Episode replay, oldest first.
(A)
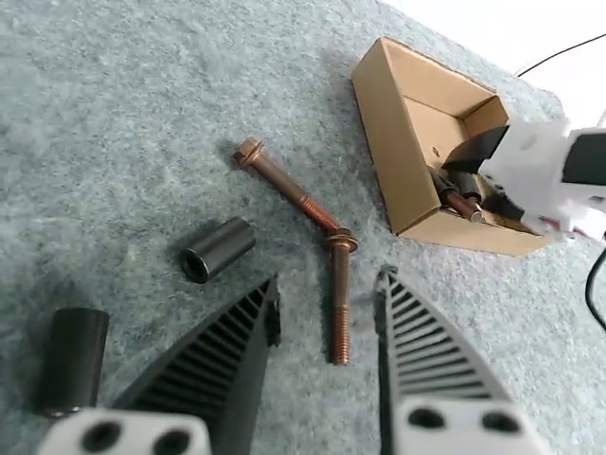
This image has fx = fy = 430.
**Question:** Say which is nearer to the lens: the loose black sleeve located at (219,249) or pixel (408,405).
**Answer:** Pixel (408,405).

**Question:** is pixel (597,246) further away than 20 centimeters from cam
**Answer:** Yes.

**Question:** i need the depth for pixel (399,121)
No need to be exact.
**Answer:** ~29 centimeters.

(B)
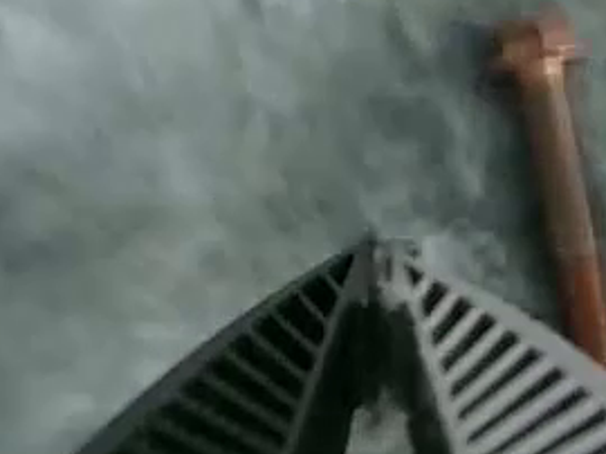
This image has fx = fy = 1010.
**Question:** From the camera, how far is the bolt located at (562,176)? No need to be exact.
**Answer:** ~19 centimeters.

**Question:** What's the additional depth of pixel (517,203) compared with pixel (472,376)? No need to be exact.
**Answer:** ~8 centimeters.

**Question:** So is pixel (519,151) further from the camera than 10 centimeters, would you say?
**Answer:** Yes.

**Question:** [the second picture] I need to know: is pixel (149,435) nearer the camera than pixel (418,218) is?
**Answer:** Yes.

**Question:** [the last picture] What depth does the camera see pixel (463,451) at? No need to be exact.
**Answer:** ~10 centimeters.

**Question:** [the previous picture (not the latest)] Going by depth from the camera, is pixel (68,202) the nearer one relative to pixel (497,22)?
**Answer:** Yes.

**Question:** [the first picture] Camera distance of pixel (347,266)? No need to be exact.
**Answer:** ~23 centimeters.

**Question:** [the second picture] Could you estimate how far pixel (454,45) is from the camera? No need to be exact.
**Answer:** ~20 centimeters.

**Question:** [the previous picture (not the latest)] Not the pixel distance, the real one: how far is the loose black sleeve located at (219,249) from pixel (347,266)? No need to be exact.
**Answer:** ~8 centimeters.

